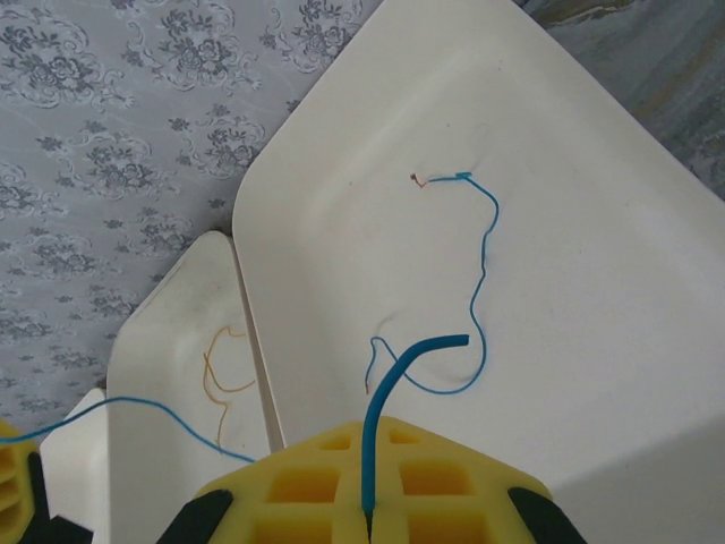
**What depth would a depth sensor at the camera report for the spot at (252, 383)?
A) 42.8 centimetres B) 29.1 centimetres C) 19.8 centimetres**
A)

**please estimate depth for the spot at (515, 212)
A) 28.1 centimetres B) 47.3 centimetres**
A)

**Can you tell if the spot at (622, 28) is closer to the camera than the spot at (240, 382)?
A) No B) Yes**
B)

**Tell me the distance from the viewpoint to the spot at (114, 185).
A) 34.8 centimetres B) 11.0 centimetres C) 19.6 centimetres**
A)

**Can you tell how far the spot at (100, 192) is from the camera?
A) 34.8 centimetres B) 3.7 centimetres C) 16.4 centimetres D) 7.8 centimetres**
A)

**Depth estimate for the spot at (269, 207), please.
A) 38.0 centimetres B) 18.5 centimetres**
A)

